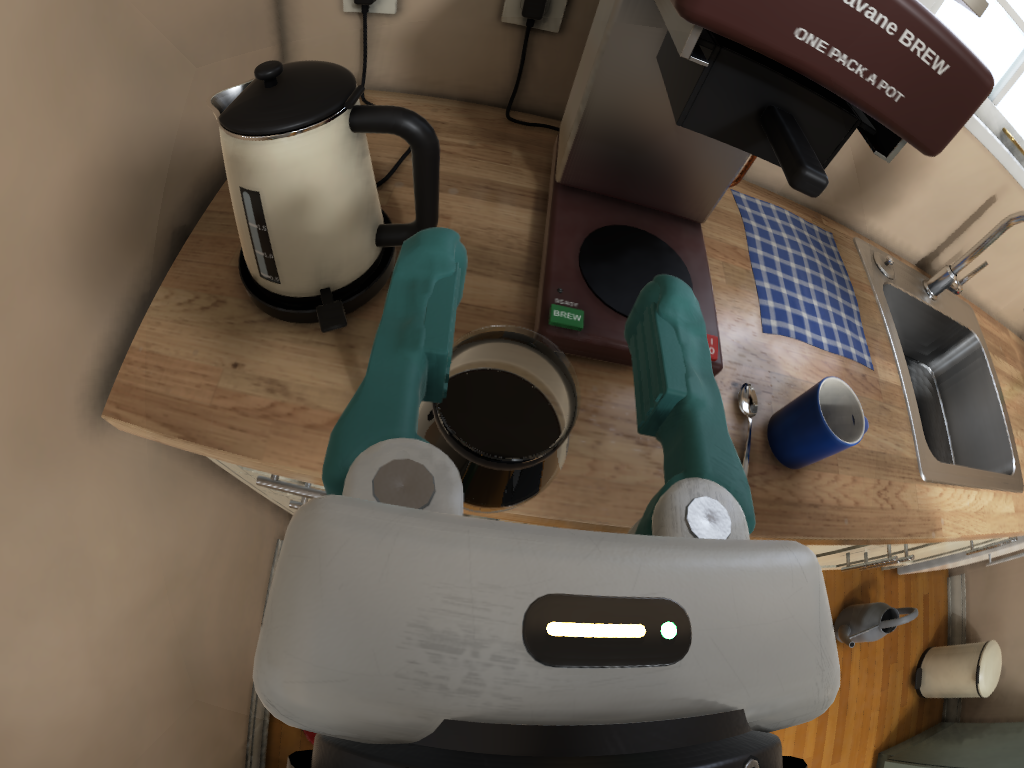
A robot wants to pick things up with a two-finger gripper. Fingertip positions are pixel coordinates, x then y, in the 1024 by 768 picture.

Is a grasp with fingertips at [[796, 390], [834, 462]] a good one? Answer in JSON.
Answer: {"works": true}

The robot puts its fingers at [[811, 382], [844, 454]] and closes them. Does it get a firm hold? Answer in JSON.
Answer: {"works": true}

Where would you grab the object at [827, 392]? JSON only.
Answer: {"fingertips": [[806, 385], [840, 457]]}

